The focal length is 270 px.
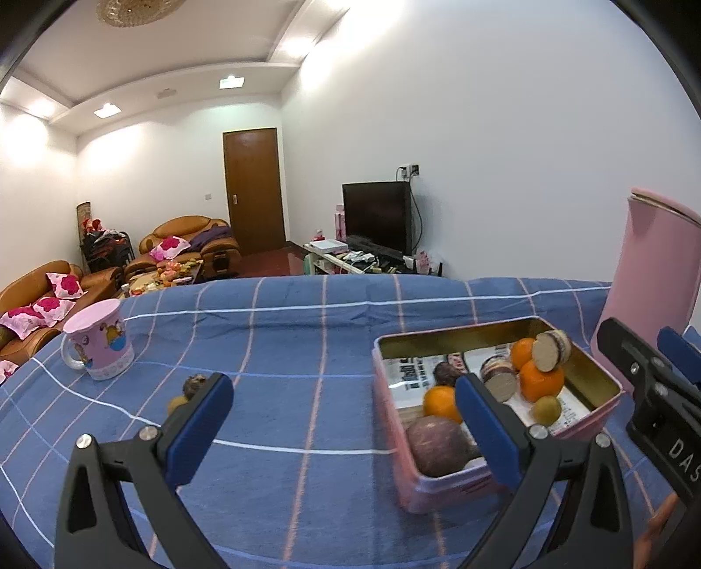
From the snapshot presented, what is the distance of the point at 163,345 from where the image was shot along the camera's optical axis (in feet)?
1.025

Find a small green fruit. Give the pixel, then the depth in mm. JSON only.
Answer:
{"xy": [546, 409], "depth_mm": 161}

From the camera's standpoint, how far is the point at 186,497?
0.129 meters

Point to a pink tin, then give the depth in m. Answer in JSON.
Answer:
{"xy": [438, 489], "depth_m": 0.109}

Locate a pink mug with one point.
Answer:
(99,345)

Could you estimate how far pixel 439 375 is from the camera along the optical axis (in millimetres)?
212

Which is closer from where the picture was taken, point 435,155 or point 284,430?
point 284,430

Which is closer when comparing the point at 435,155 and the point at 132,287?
the point at 435,155

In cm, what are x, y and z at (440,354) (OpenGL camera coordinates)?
(10.1, -5.7, -26.3)

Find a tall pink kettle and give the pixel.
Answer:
[653, 280]

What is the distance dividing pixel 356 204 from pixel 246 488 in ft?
6.458

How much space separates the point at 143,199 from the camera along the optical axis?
3059mm

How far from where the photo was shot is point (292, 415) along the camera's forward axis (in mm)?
216

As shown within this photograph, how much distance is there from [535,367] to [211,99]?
4888 millimetres

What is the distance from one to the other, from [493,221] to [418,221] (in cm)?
56.0

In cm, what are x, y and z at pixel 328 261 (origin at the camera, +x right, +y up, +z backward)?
(-11.0, 30.5, -211.8)

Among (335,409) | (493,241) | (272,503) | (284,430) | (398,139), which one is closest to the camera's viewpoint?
(272,503)

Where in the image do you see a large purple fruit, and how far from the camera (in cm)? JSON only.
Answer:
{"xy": [438, 444], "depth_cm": 12.7}

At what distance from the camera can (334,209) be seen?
2.661 metres

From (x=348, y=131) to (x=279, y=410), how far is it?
96.21 inches

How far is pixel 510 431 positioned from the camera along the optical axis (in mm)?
64

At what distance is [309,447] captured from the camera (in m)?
0.185
